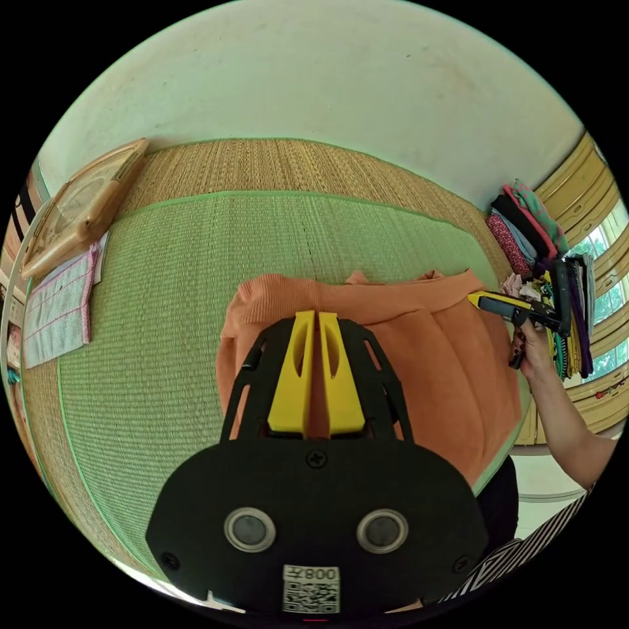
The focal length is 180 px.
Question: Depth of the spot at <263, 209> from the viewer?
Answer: around 11.2in

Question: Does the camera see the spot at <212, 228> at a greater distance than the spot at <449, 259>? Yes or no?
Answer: no

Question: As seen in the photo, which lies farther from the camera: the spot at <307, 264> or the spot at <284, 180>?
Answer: the spot at <284, 180>

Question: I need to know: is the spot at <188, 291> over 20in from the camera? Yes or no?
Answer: no

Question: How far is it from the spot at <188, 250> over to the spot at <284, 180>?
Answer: around 9.9in

